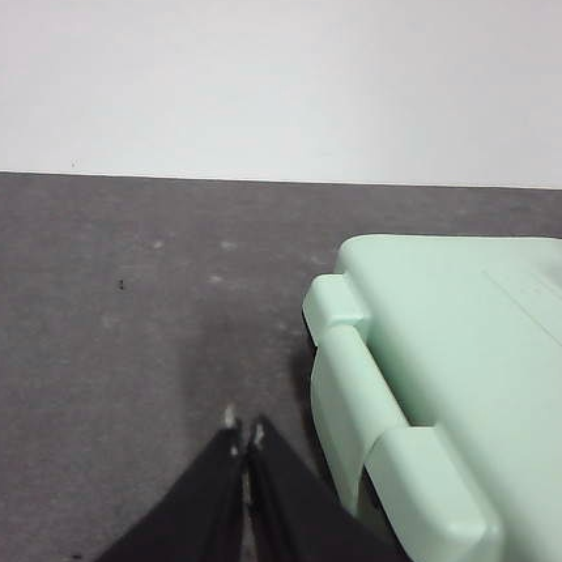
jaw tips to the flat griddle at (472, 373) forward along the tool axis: 10.6 cm
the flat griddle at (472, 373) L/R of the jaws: Right
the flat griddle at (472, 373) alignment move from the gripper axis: 8.8 cm right; 4.1 cm down
